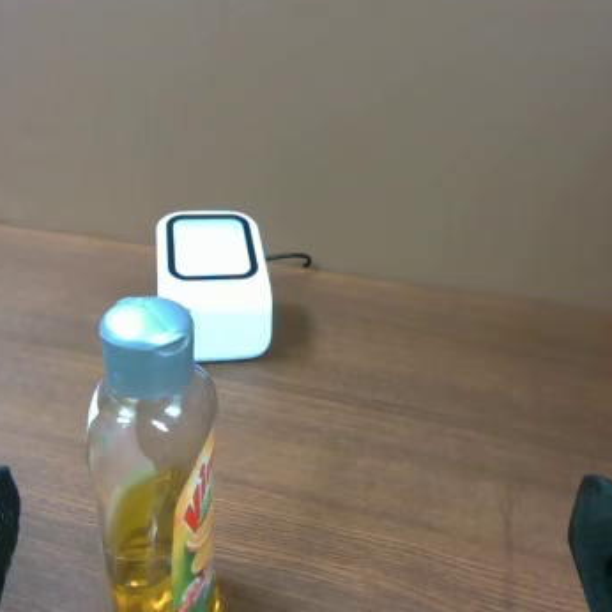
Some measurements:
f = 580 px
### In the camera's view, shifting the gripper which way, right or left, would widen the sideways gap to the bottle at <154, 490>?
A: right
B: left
A

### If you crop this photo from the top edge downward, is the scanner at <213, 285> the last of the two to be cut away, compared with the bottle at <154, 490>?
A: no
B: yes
A

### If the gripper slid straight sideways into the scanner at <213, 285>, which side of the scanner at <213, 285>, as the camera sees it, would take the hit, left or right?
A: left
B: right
B

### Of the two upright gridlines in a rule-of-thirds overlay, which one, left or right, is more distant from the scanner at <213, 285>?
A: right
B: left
A

